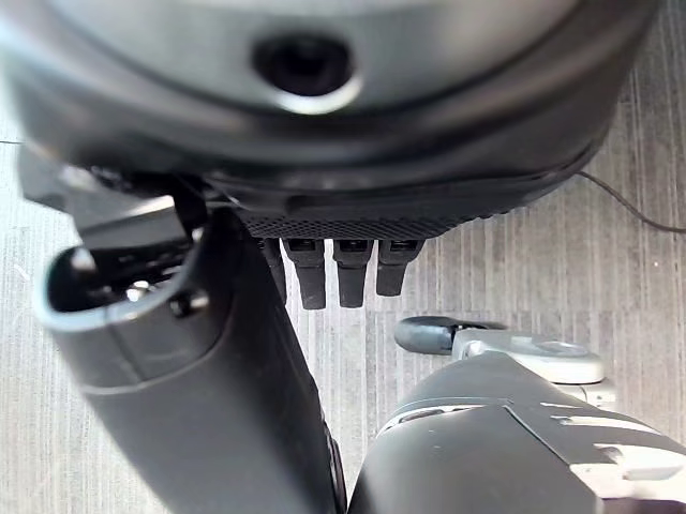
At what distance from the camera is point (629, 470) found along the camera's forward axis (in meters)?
0.10

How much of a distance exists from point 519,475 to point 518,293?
0.59 metres

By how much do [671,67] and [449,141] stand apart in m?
0.81

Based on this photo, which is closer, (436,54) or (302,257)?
(436,54)

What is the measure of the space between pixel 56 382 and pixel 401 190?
1025 millimetres

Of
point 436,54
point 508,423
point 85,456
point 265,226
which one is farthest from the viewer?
point 85,456

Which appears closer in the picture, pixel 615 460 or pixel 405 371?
pixel 615 460

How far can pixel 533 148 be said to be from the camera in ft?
0.19

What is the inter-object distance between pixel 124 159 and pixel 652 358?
0.79 metres

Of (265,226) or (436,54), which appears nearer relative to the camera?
(436,54)

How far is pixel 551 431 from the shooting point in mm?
114

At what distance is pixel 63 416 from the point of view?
0.76 m

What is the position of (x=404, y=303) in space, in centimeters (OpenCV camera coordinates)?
(12.4, 7.0, 64.1)

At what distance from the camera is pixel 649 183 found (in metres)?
0.56

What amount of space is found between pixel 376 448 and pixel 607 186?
0.68 meters

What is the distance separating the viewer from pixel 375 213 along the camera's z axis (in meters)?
0.07

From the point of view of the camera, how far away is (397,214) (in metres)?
0.08

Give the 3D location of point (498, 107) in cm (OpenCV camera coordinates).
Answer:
(2.5, -2.6, 5.1)

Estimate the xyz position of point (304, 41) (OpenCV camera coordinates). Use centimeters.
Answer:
(-0.5, -3.0, 4.2)

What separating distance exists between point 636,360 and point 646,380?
0.04 meters

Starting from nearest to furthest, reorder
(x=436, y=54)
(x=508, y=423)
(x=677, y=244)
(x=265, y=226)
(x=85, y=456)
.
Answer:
(x=436, y=54)
(x=265, y=226)
(x=508, y=423)
(x=677, y=244)
(x=85, y=456)

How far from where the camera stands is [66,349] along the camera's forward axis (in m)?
0.05

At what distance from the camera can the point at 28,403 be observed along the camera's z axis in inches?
32.69
